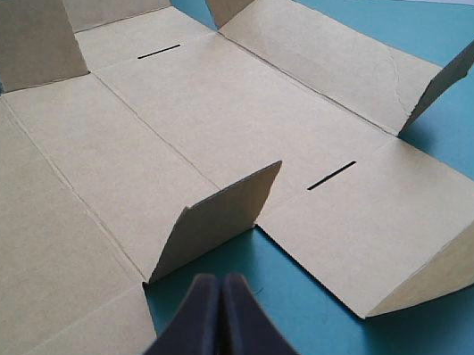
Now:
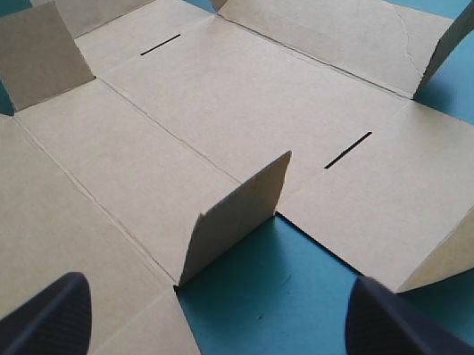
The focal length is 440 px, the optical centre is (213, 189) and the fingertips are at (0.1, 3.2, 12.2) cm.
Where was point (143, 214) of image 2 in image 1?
[120, 209]
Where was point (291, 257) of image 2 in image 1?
[265, 270]
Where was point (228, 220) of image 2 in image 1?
[210, 220]
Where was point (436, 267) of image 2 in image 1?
[408, 294]
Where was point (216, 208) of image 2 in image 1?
[202, 204]
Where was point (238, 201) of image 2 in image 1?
[223, 202]
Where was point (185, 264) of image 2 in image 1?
[159, 260]
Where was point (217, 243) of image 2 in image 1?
[195, 243]
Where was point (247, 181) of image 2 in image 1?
[236, 183]
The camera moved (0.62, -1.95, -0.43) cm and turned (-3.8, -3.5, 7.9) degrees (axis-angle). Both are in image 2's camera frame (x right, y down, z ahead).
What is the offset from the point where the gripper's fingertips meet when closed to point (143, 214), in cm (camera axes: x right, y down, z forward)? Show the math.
Same point in image 1: (120, 209)
Lens distortion: small
Corrected for the turn = (120, 209) rotated by (3.8, 3.5, -7.9) degrees = (149, 190)
Shift in y = 190 - 214 = -24 px
Pixels from centre = 190 - 189 = 1 px
Depth = (focal length * move down - pixels from centre * move ahead) / shift = (440 * (-1.95) - 1 * (-0.43)) / (-24) = (-858 - (-0.43)) / (-24) = -857.57 / (-24) = 35.7 cm
Right of the camera = (x - centre x) * depth / focal length = (143 - 213) * 35.7 / 440 = -5.7 cm
Down from the camera = (y - centre y) * depth / focal length = (214 - 189) * 35.7 / 440 = 2.0 cm
Offset = (right, down, depth) - fingertips = (-5.7, 2.0, 35.7) - (0.1, 3.2, 12.2) = (-5.8, -1.2, 23.5) cm
If I closed now, would that point be between the fingertips? no
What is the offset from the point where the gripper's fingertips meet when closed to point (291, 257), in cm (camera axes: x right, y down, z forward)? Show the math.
Same point in image 1: (265, 270)
Lens distortion: small
Corrected for the turn = (265, 270) rotated by (3.8, 3.5, -7.9) degrees = (300, 231)
Shift in y = 231 - 257 = -26 px
Pixels from centre = 231 - 189 = 42 px
Depth = (focal length * move down - pixels from centre * move ahead) / shift = (440 * (-1.95) - 42 * (-0.43)) / (-26) = (-858 - (-18.06)) / (-26) = -839.94 / (-26) = 32.3 cm
Right of the camera = (x - centre x) * depth / focal length = (291 - 213) * 32.3 / 440 = 5.7 cm
Down from the camera = (y - centre y) * depth / focal length = (257 - 189) * 32.3 / 440 = 5.0 cm
Offset = (right, down, depth) - fingertips = (5.7, 5.0, 32.3) - (0.1, 3.2, 12.2) = (5.6, 1.8, 20.1) cm
If I closed now, would that point be between the fingertips? no
